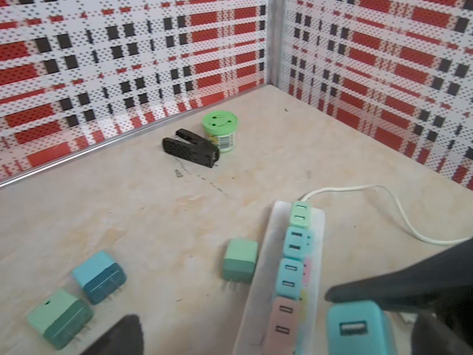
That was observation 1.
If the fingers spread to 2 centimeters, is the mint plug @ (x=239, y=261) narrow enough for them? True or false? False.
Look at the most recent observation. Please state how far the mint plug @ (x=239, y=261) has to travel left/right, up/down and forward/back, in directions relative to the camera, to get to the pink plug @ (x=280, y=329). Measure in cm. Right 5.0 centimeters, down 2.7 centimeters, back 10.1 centimeters.
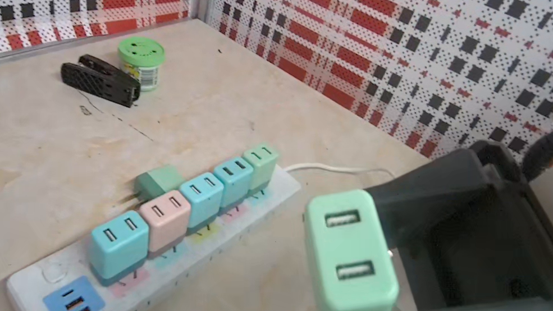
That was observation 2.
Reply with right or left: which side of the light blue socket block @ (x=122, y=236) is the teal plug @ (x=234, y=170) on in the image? Right.
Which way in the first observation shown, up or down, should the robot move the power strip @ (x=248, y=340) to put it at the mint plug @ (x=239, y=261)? Up.
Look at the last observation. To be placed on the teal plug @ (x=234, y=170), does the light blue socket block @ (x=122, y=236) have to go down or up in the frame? Up.
